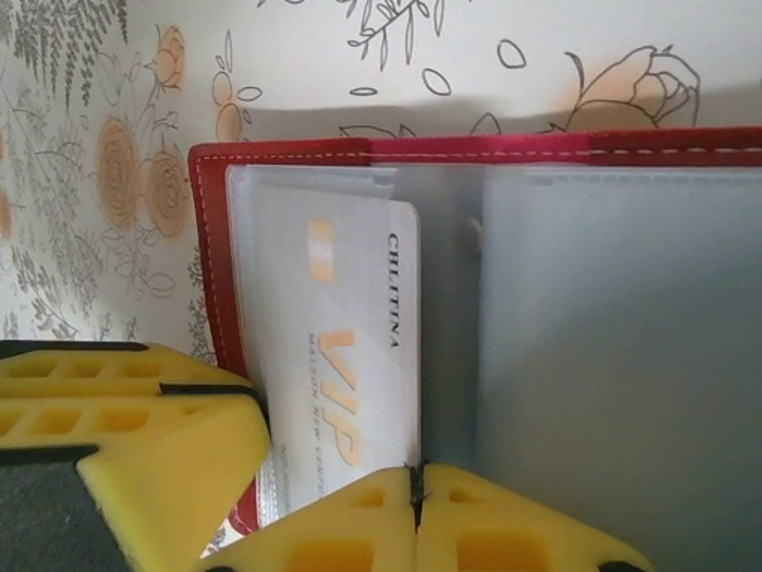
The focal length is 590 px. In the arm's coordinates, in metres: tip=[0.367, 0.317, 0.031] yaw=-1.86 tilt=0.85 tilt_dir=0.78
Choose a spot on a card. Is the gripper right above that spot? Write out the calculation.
Card: pixel (333, 310)
Spot straight below the gripper: (467, 472)
Offset right in the picture ~ -0.020 m
Offset up in the picture ~ 0.028 m
Picture right, in the arm's axes = (cos(yaw), sin(yaw)) = (cos(-1.86), sin(-1.86)) = (-0.285, -0.958)
Picture up, in the arm's axes = (-sin(yaw), cos(yaw)) = (0.958, -0.285)
Move = offset right * picture right + offset up * picture up = -0.020 * (-0.285, -0.958) + 0.028 * (0.958, -0.285) = (0.033, 0.011) m
Target = tip + move = (0.367, 0.317) + (0.033, 0.011) = (0.400, 0.328) m
Length of the move = sqrt(0.033**2 + 0.011**2) = 0.035 m
Lined up (within 0.02 m)? 0.035 >= 0.02, so no
